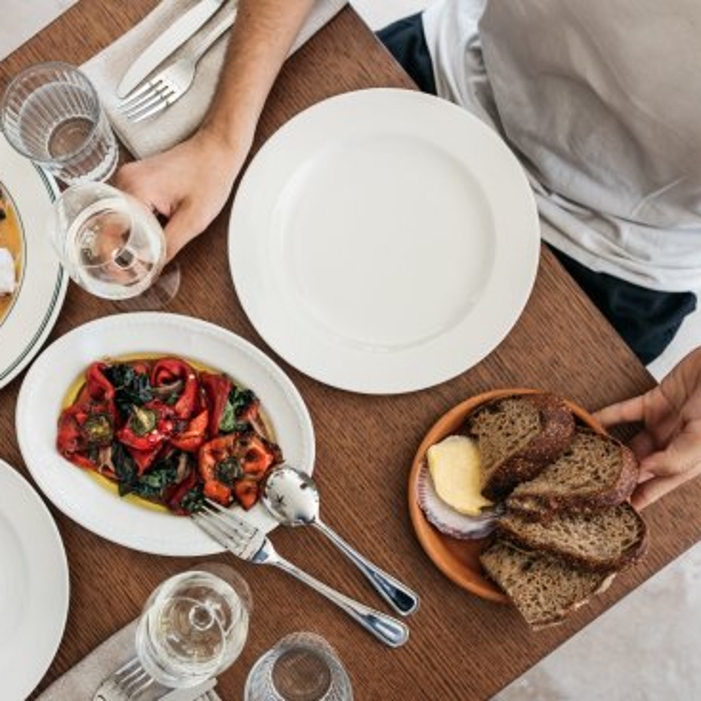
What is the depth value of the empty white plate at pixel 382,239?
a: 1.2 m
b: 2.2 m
a
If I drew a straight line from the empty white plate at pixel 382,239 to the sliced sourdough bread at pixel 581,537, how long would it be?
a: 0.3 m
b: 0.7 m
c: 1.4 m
a
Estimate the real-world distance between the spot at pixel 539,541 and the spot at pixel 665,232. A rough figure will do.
0.4 m
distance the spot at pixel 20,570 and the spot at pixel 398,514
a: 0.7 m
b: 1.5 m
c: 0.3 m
c
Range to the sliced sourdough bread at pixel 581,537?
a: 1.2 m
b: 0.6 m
a
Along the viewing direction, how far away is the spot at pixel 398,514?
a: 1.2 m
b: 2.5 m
a
